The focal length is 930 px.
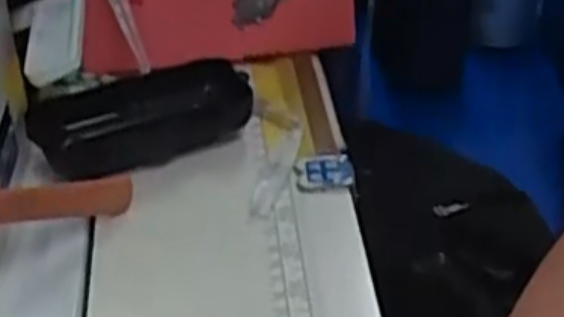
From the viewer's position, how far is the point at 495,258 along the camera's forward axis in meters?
0.56

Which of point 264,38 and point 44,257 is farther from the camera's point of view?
point 264,38

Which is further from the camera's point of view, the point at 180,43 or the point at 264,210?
the point at 180,43

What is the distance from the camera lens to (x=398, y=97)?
0.96 m

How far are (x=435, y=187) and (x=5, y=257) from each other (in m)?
0.27

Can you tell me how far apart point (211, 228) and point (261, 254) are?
0.03 metres

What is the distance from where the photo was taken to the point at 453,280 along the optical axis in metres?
0.56

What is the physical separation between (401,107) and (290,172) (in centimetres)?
54.8

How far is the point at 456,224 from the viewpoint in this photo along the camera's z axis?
570 millimetres

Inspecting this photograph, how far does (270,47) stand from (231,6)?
5.3cm

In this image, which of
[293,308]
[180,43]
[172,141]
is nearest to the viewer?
[293,308]

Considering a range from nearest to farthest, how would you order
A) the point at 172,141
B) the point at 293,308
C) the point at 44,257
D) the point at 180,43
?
the point at 293,308 < the point at 44,257 < the point at 172,141 < the point at 180,43

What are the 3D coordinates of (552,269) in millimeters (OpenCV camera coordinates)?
(104, 43, 353)

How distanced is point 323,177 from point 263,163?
0.03m

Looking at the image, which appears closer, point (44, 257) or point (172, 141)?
point (44, 257)

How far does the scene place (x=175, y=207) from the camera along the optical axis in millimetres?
439

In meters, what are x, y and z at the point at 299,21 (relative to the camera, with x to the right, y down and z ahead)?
(0.010, -0.077, 0.531)

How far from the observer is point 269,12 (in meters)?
0.53

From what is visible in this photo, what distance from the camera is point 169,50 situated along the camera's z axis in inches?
21.59

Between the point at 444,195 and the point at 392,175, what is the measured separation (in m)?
0.04

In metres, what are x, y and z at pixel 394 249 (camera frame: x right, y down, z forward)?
(0.069, 0.056, 0.566)

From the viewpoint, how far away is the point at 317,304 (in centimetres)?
39.3

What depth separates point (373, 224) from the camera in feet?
1.86
